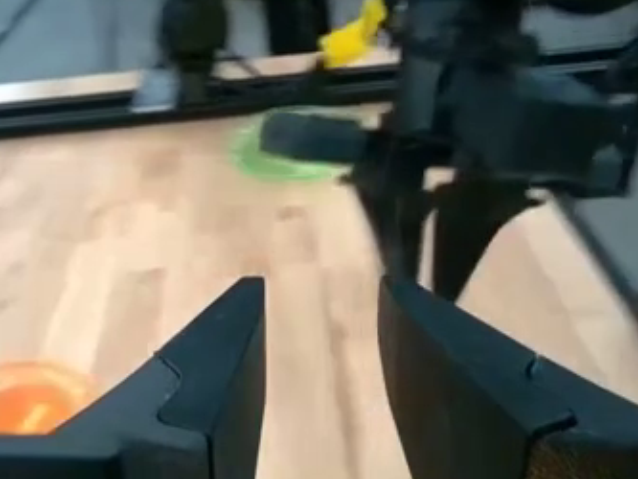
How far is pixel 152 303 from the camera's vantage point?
21.06 inches

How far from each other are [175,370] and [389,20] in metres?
0.262

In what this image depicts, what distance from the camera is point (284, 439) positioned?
0.430 meters

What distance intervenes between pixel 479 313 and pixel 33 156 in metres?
0.554

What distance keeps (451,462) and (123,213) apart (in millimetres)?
606

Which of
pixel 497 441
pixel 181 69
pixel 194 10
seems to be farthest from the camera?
pixel 181 69

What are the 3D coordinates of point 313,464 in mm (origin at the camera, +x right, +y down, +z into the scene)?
(-5, 146, 414)

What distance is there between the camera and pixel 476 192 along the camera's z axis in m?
0.300

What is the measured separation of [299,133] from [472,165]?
7.6cm

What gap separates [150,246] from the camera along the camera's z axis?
59.7 centimetres

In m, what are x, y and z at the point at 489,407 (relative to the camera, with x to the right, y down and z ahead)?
(0.017, 0.017, 0.066)

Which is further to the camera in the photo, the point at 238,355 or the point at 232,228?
the point at 232,228

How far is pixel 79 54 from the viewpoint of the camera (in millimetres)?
3241

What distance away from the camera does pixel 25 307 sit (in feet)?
1.754

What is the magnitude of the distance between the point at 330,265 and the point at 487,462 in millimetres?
499

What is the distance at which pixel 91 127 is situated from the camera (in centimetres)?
78.1

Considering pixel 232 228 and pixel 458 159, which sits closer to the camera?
pixel 458 159

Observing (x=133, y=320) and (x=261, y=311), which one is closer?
(x=261, y=311)

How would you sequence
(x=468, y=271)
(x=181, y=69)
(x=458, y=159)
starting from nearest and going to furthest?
(x=458, y=159), (x=468, y=271), (x=181, y=69)

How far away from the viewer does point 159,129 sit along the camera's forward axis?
77.5 centimetres

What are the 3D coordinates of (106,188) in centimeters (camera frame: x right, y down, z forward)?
(-23.8, -5.7, 67.4)

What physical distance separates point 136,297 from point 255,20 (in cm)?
77.3

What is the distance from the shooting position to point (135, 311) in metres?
0.527
